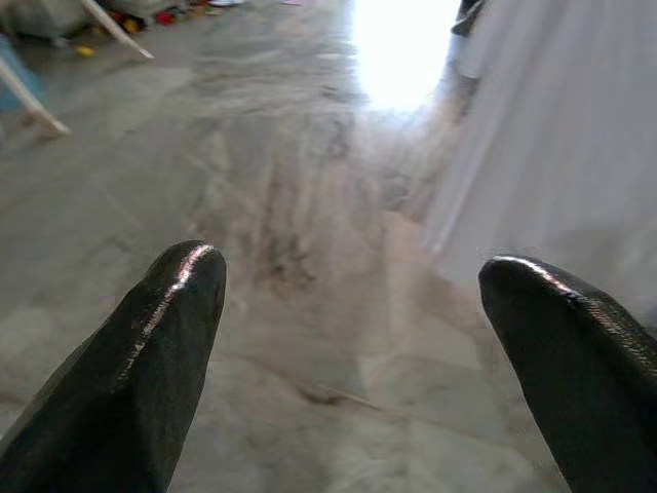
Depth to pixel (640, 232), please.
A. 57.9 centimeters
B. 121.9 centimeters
A.
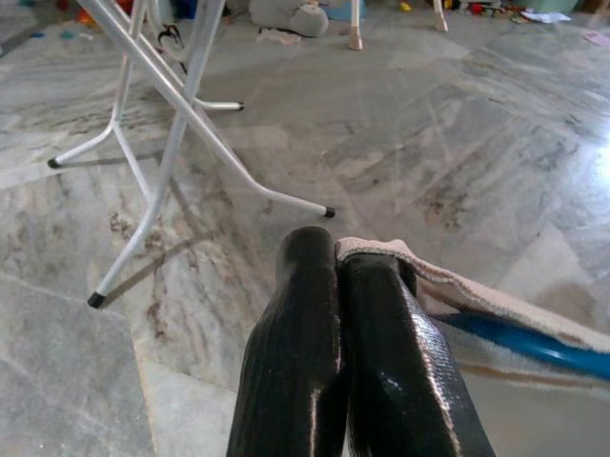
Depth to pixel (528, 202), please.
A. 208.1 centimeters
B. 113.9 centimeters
B.
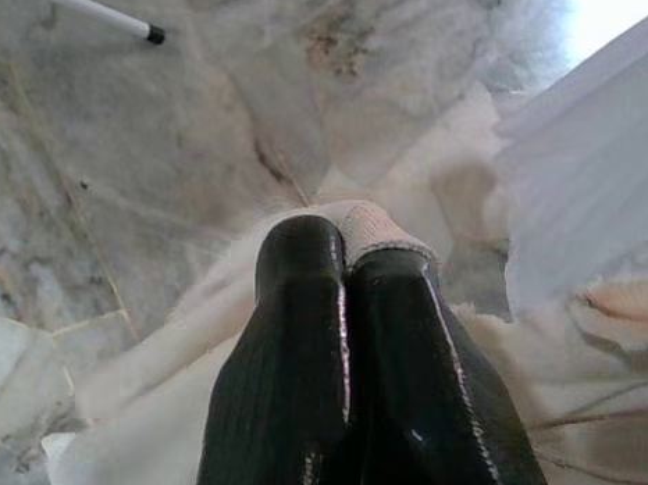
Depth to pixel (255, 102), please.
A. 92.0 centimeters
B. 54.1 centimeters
A.
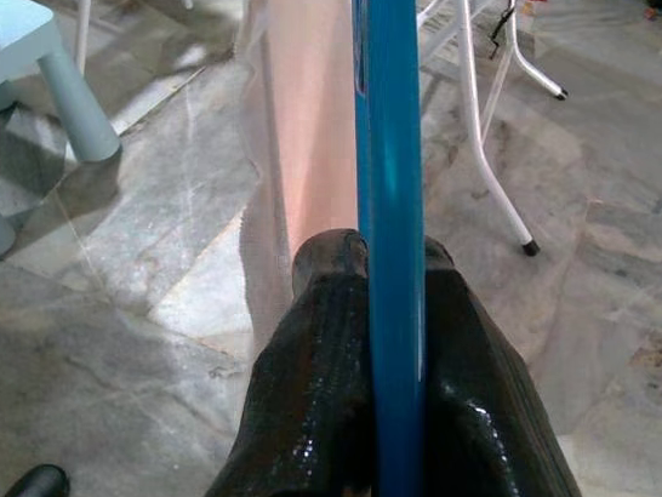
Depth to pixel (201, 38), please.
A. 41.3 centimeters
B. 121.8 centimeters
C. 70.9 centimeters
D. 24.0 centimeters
B.
